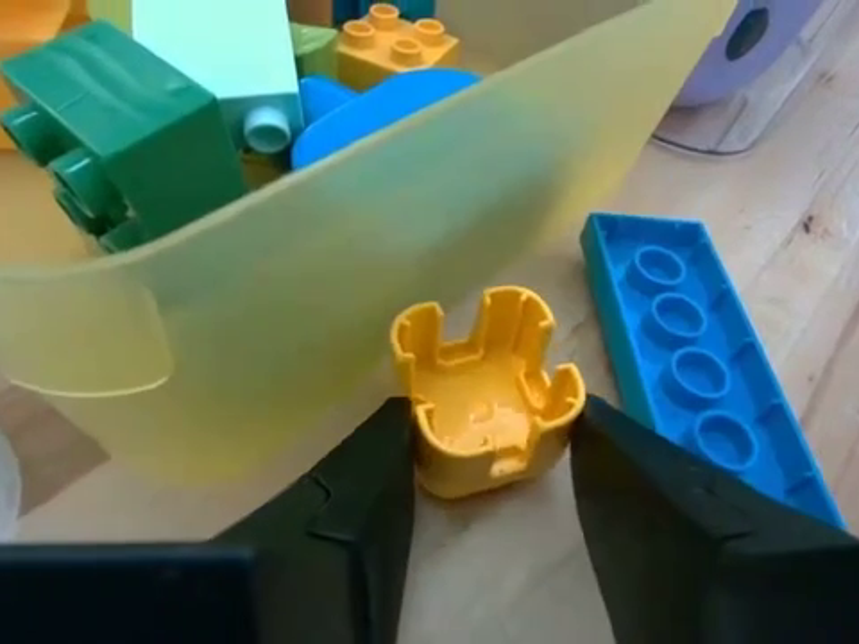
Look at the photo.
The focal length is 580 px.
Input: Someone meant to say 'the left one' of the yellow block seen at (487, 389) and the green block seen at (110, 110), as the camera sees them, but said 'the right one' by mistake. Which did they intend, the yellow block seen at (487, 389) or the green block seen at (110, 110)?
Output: the green block
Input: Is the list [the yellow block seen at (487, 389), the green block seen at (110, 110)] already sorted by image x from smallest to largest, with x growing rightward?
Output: no
